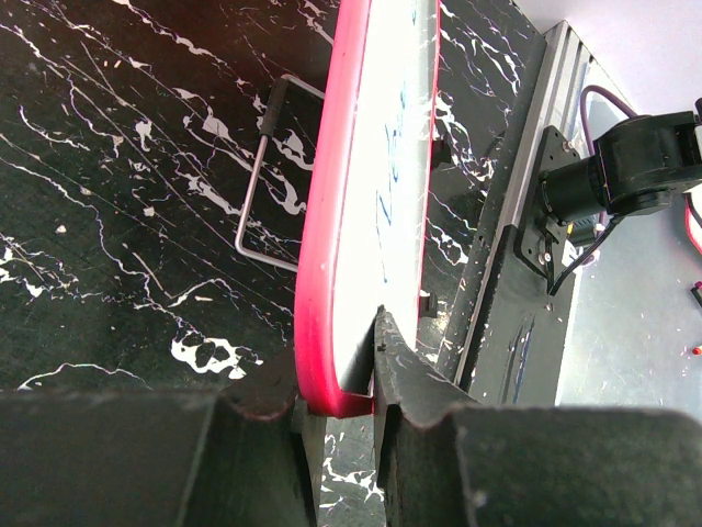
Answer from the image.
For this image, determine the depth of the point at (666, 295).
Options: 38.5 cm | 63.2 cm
63.2 cm

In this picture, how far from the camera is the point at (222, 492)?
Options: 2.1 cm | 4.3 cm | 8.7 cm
4.3 cm

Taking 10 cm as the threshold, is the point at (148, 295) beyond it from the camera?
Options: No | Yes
Yes

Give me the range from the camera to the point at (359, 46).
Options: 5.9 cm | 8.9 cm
8.9 cm

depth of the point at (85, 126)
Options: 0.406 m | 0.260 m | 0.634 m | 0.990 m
0.260 m

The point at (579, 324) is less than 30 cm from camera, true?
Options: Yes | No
No

